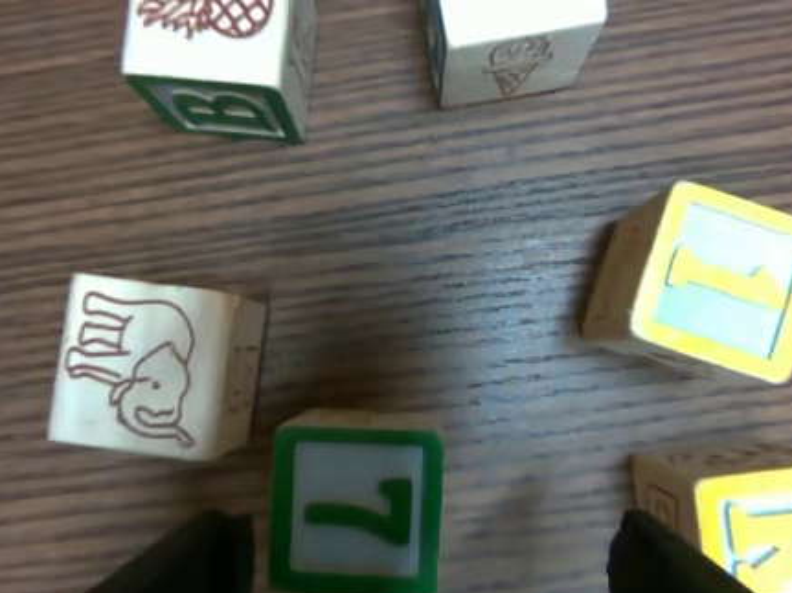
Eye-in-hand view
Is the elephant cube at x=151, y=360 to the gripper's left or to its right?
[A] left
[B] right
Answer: A
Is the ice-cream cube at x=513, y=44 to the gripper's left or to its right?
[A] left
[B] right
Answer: B
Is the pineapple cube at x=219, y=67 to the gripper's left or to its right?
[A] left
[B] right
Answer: A
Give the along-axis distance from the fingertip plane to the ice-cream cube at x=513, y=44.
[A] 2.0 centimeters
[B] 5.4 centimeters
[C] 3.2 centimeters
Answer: B
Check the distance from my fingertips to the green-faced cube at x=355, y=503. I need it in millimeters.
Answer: 12 millimeters
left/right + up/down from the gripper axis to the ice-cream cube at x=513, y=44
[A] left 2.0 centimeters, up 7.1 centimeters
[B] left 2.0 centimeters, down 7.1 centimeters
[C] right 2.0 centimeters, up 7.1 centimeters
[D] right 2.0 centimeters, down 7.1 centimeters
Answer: C
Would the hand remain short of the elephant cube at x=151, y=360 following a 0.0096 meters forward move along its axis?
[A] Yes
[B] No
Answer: A
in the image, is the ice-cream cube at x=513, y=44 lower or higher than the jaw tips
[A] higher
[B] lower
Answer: A
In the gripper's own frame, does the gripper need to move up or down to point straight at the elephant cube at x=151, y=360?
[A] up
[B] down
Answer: A
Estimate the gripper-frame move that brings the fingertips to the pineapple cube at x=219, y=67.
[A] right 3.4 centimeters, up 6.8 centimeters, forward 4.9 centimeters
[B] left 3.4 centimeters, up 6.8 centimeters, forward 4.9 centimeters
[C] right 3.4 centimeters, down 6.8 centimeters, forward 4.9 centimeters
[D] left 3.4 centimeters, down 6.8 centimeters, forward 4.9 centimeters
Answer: B
